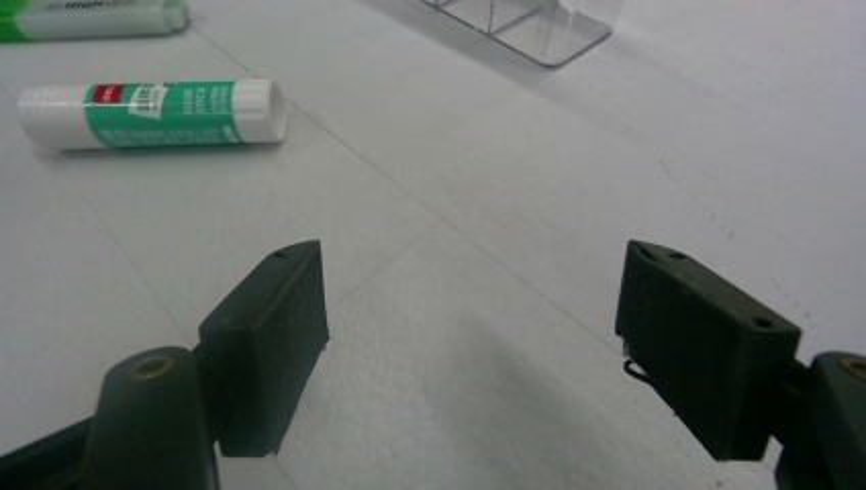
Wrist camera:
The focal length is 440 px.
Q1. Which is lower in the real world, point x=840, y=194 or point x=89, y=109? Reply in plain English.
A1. Point x=840, y=194 is lower.

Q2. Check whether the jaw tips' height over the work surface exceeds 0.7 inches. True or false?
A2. true

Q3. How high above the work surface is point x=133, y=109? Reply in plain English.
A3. It's 0.9 inches up.

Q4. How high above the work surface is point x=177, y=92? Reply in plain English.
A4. It's 1.0 inches up.

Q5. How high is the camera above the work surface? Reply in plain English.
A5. The camera is at 5.2 inches.

